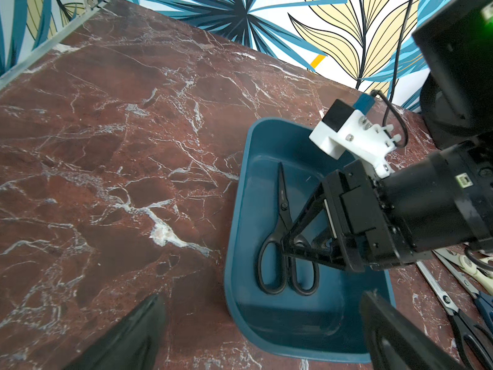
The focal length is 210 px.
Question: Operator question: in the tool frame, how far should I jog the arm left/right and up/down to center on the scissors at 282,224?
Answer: right by 2.6 centimeters, down by 7.8 centimeters

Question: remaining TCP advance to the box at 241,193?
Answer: approximately 11.5 centimeters

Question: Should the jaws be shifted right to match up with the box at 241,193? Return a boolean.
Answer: false

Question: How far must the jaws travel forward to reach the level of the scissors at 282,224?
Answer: approximately 15.6 centimeters

